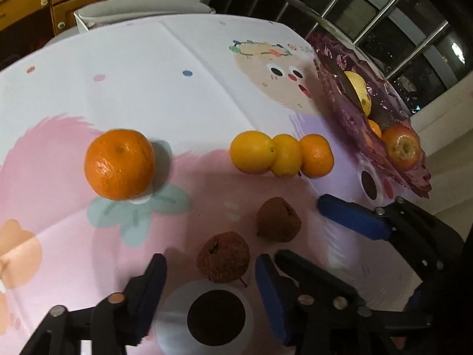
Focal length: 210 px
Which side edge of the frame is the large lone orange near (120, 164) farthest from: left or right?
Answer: Right
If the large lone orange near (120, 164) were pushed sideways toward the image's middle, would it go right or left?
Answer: Right
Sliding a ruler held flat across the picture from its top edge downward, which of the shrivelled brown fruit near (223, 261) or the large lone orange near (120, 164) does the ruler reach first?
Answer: The large lone orange
